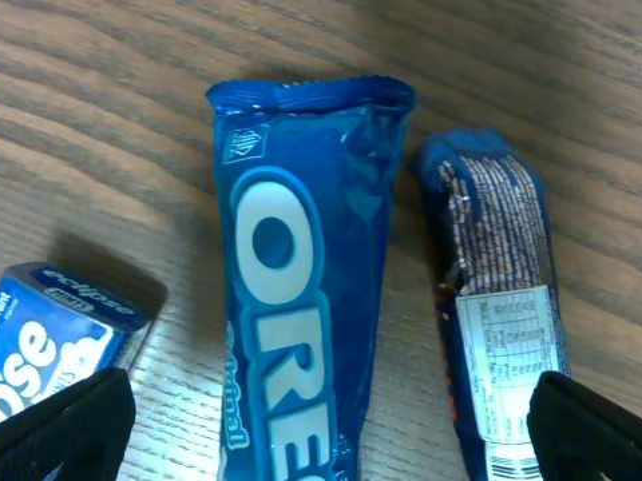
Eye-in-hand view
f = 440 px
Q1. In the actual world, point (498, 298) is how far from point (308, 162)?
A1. Somewhere around 6.3 centimeters.

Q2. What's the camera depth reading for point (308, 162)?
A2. 10.4 centimeters or so.

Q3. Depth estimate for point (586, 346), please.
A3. I'd estimate 14.1 centimeters.

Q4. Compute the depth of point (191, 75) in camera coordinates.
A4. I'd estimate 13.9 centimeters.

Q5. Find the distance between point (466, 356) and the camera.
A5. Somewhere near 12.1 centimeters.

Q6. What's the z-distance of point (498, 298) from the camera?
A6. It's roughly 11.7 centimeters from the lens.

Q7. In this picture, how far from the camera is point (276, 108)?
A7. Roughly 11.2 centimeters.

